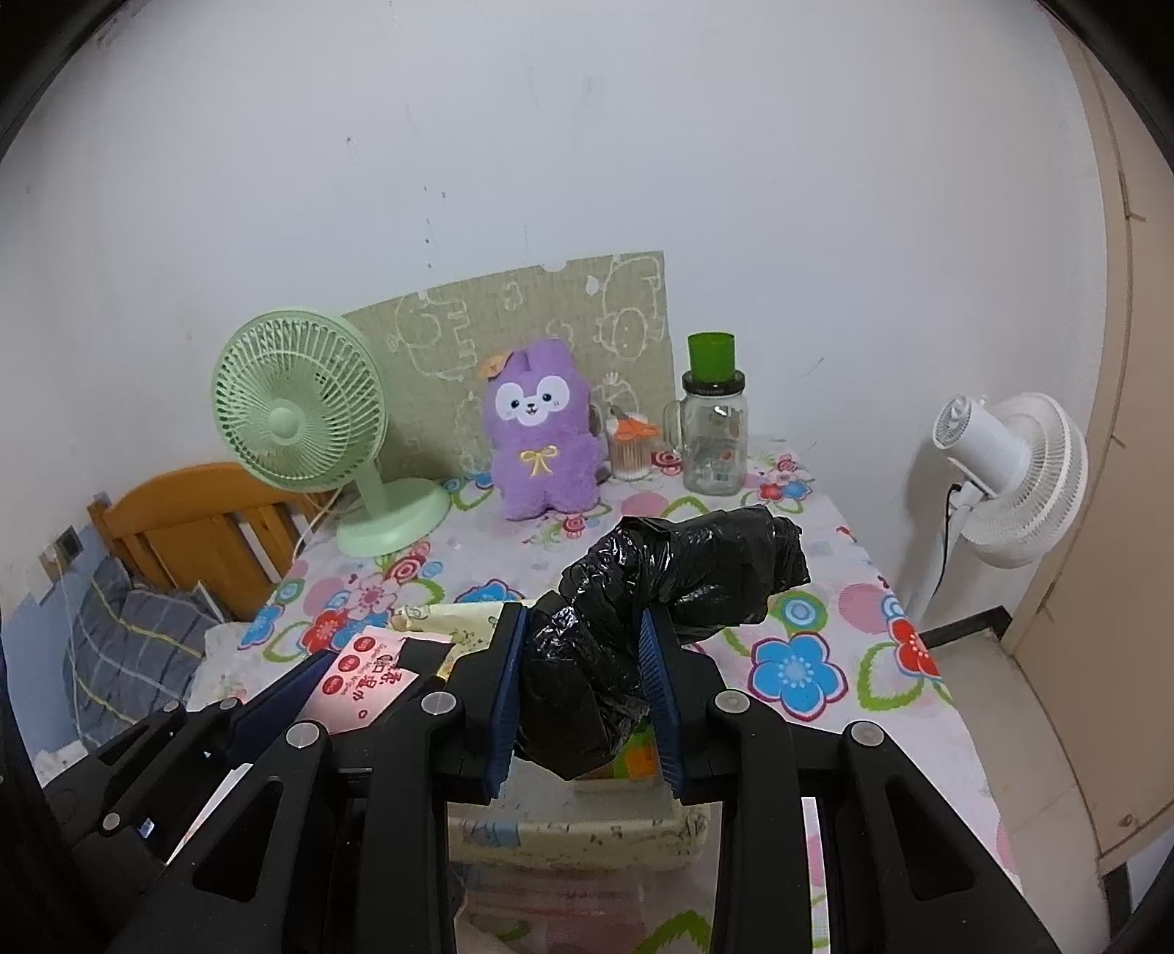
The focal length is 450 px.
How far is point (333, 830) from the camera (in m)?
0.051
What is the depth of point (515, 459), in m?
0.516
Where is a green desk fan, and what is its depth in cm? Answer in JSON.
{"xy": [299, 402], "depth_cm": 37.2}
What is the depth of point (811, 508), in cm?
46.7
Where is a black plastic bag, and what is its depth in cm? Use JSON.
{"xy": [715, 568], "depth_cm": 11.6}
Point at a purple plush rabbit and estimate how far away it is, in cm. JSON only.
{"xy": [548, 455], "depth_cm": 51.1}
